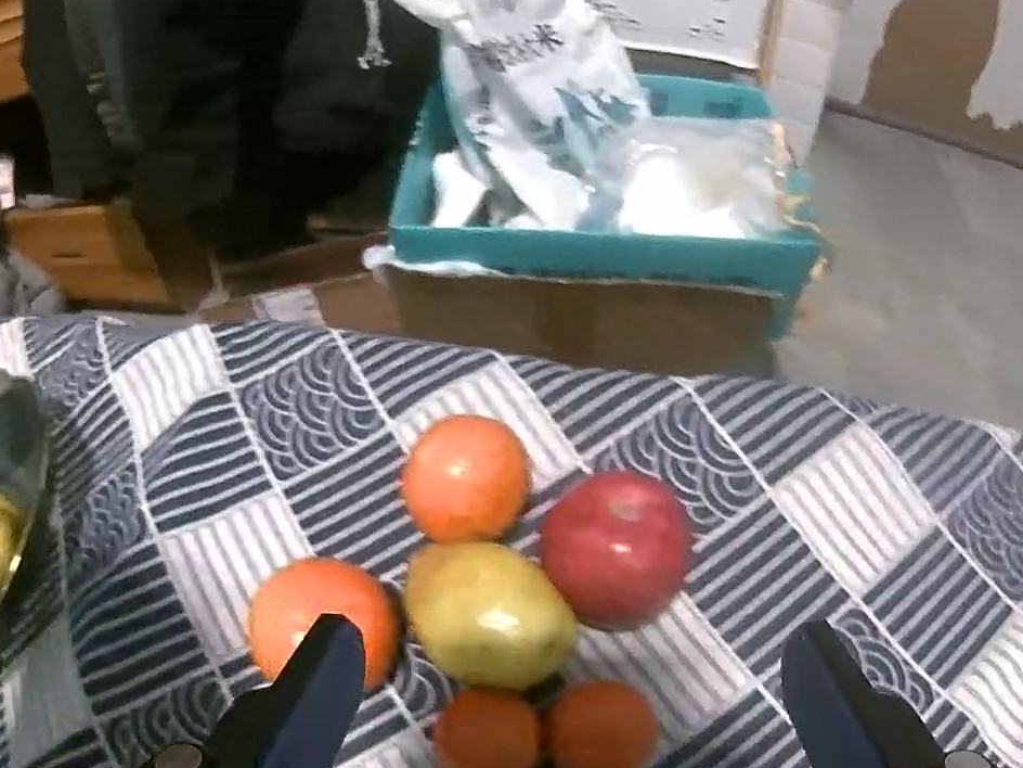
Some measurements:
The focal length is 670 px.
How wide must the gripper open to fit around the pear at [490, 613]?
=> 6.0 centimetres.
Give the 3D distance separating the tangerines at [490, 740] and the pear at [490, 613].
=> 5.3 centimetres.
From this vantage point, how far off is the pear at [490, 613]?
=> 25.7 centimetres.
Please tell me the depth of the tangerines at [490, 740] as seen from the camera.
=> 25.1 centimetres.
